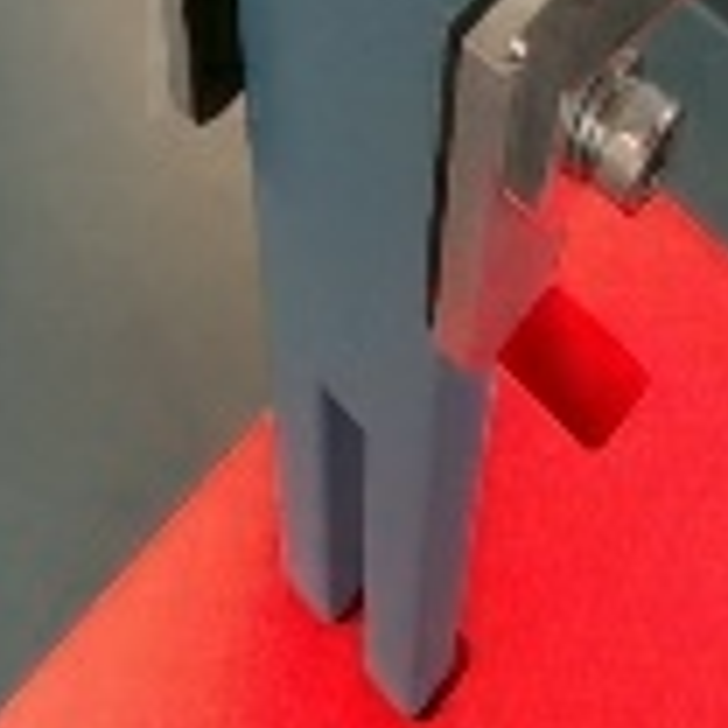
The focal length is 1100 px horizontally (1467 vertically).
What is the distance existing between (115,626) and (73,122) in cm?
17.0

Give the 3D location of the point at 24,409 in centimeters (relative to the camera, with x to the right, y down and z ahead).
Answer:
(-10.4, 1.0, 32.7)

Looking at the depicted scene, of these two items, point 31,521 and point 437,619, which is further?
point 31,521

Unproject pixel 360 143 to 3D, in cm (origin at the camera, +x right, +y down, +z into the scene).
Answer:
(-0.1, -2.1, 13.7)

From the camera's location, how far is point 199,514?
0.260 meters

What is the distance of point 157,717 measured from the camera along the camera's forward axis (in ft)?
0.786

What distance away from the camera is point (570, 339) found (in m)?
0.295

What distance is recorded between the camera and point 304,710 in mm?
241

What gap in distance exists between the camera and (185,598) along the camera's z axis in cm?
25.1

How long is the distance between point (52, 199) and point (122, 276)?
0.035 m

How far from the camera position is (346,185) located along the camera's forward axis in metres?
0.144

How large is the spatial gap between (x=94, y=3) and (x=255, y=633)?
0.219m

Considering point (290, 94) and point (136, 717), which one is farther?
point (136, 717)

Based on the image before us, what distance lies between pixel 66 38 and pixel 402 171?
11.34 inches

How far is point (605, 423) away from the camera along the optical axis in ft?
0.991

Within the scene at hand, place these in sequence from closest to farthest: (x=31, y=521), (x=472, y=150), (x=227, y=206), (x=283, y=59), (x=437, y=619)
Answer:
(x=472, y=150) → (x=283, y=59) → (x=437, y=619) → (x=31, y=521) → (x=227, y=206)

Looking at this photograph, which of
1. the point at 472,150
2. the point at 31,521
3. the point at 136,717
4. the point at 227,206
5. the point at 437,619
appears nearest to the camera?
the point at 472,150

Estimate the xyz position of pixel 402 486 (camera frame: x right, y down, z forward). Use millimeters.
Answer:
(6, 15, 173)

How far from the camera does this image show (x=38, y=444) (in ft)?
1.058

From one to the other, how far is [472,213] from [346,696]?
140 millimetres

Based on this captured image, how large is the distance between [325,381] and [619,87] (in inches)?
2.97

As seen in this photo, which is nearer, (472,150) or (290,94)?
(472,150)

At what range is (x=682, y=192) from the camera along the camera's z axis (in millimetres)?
364
